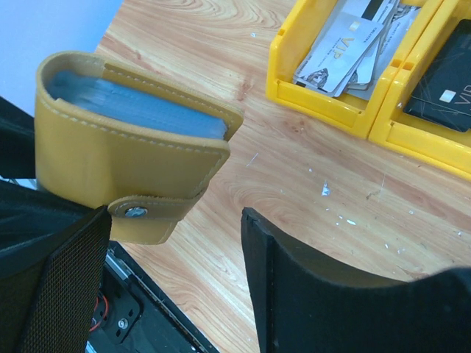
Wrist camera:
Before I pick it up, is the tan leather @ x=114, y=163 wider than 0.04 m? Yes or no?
yes
